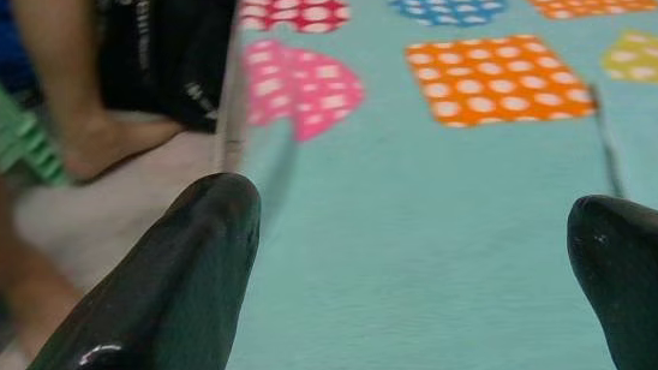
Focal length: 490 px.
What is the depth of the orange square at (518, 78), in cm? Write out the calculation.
Physical size ≈ 13.5 cm
Opposite edges: (421, 87), (573, 74)
Size in the image = √((573 - 421)² + (87 - 74)²) = 153 px
Depth = focal length · physical size / size in the image = 490 · 13.5 / 153 = 43.2 cm
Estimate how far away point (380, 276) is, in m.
0.26
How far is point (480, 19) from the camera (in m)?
0.51
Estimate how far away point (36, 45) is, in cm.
81.7
